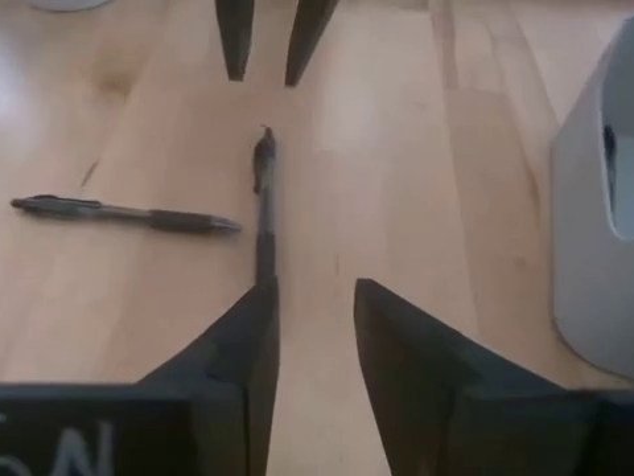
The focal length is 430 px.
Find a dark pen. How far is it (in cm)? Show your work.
Pixel: (44, 205)
Edges: (11, 201), (240, 228)
Size in the image = √((240 - 11)² + (228 - 201)²) = 231 px
True size ≈ 14.2 cm
Distance = focal length · true size / size in the image = 430 · 14.2 / 231 = 26.4 cm
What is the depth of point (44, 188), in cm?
27.2
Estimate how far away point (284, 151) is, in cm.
29.2
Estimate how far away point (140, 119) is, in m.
0.31
